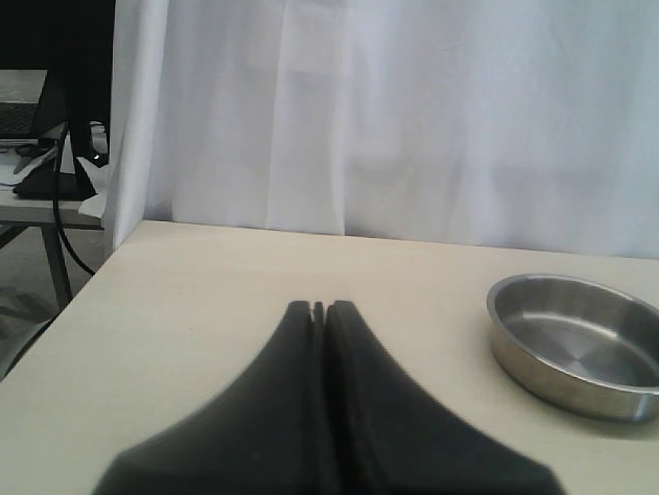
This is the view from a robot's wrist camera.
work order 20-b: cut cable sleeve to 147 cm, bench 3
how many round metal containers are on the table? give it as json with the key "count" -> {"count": 1}
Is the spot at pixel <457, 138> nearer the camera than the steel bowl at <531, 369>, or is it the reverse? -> steel bowl at <531, 369>
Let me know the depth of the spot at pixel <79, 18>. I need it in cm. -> 71.4
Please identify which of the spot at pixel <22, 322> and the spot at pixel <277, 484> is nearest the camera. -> spot at pixel <277, 484>
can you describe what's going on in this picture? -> a pale, light-coloured tabletop fills most of the view, with a round metal container at the right and dark gripper fingers poking in from the bottom. a white curtain hangs behind it. off to the left there's another desk with some dark electronics and cables.
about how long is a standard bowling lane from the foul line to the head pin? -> 60 feet, about 18 metres
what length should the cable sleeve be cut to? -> the cable sleeve should be cut to 147 cm.
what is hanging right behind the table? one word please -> curtain
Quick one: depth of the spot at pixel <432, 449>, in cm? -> 6.3
